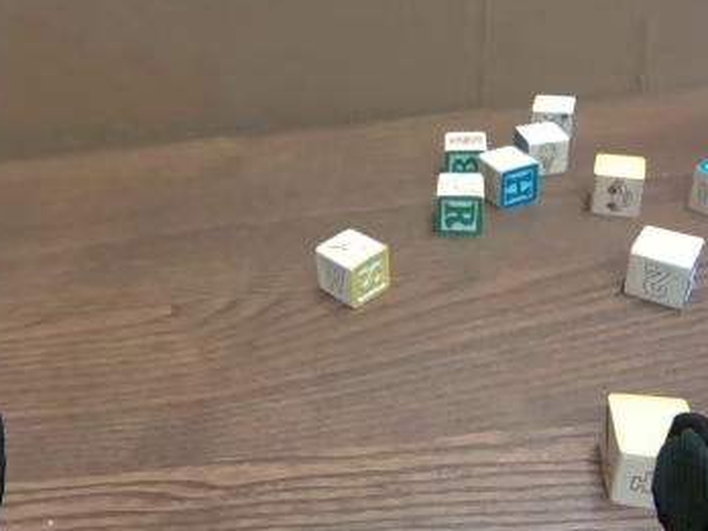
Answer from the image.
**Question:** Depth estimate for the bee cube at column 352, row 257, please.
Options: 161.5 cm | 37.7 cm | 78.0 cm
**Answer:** 37.7 cm

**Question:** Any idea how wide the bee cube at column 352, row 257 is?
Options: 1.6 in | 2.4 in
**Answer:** 1.6 in

